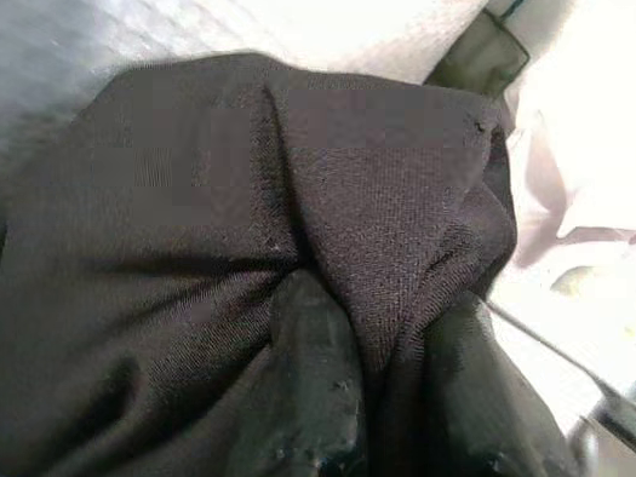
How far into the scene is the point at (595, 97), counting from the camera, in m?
0.402
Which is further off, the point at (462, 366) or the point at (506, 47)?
point at (506, 47)
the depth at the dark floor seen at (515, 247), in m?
not in frame
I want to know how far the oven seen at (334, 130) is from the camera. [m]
can't see any oven
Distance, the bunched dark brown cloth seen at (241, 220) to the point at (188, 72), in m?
0.062
